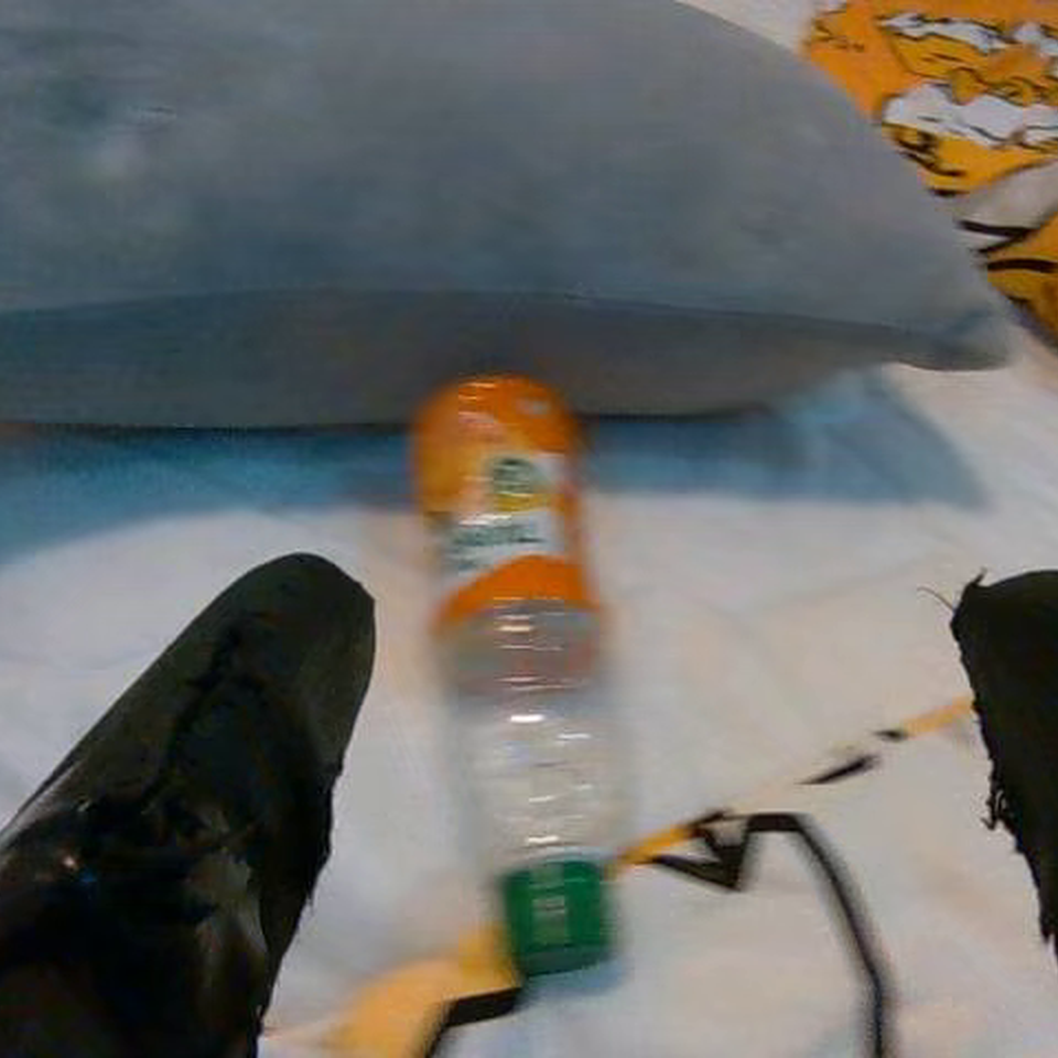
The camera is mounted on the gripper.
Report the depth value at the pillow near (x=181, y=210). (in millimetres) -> 250 millimetres from the camera.
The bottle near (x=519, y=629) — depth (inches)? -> About 10 inches from the camera.
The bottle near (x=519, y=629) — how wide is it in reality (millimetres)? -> That'd be about 46 millimetres.
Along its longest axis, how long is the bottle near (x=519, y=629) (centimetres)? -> Around 18 centimetres, longest side.
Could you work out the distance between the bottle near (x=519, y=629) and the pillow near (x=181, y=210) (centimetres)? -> About 15 centimetres apart.
